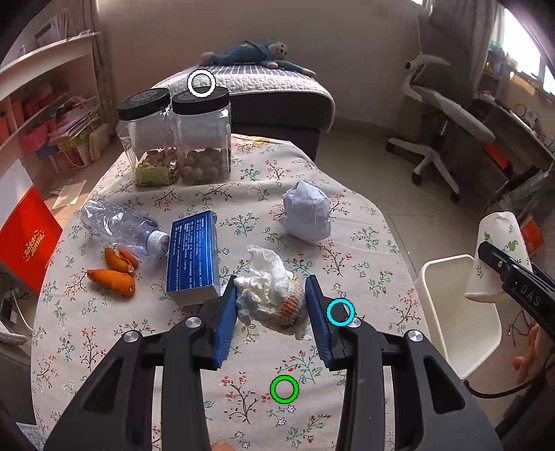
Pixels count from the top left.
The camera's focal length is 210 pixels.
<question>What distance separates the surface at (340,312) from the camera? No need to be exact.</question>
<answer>approximately 3 inches</answer>
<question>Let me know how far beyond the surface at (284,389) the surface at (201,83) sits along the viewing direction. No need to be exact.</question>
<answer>approximately 12 inches</answer>
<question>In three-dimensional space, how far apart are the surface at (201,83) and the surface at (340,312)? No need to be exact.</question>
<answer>approximately 25 inches</answer>
